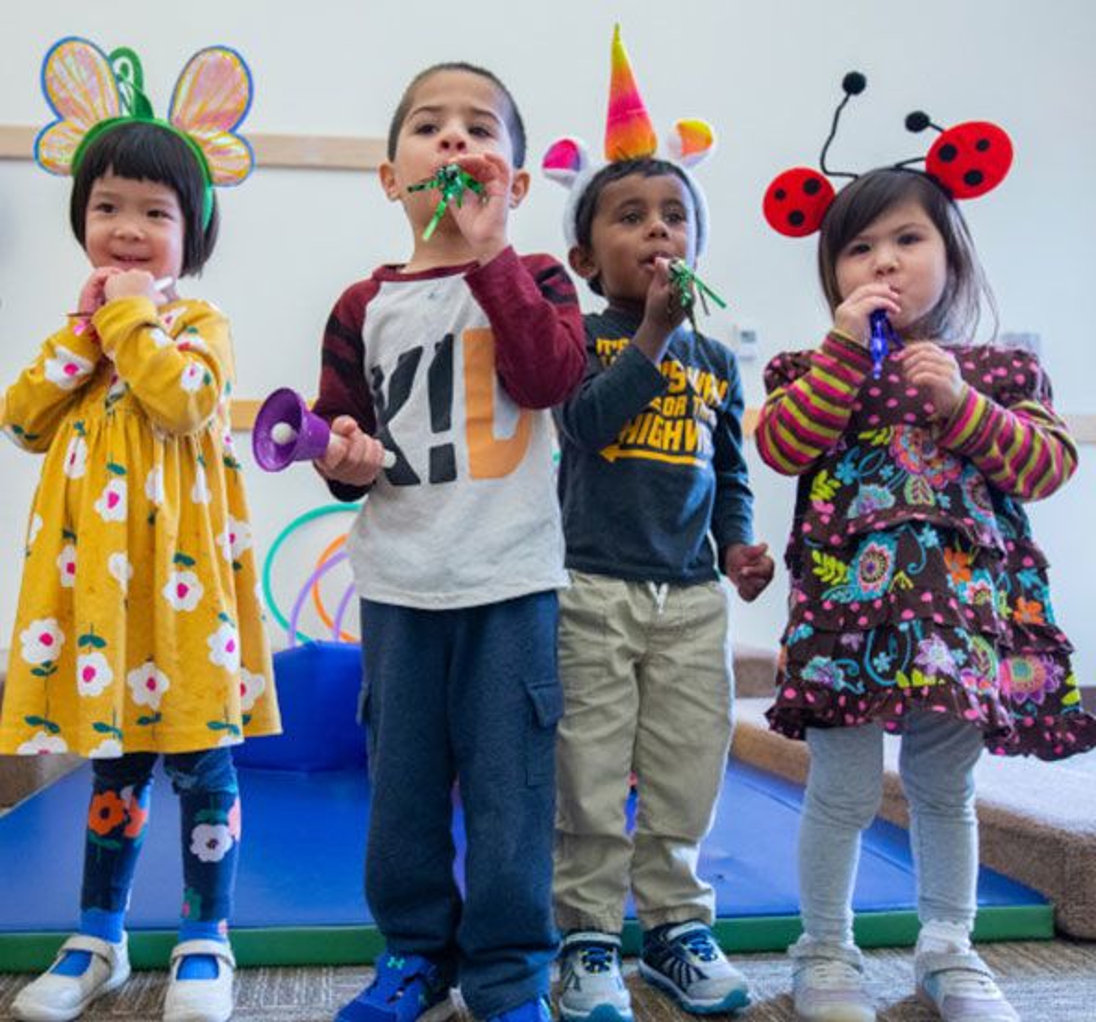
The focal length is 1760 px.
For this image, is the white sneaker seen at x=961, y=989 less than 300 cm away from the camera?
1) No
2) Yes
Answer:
2
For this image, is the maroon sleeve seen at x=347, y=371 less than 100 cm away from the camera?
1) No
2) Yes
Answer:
1
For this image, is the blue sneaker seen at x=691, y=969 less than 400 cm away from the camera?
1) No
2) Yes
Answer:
2
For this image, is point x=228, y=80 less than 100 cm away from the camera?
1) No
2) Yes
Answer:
1
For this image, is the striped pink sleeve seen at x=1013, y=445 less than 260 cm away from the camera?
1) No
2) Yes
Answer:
2
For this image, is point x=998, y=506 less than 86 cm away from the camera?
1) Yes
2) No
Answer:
2
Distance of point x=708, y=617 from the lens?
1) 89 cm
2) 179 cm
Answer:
2
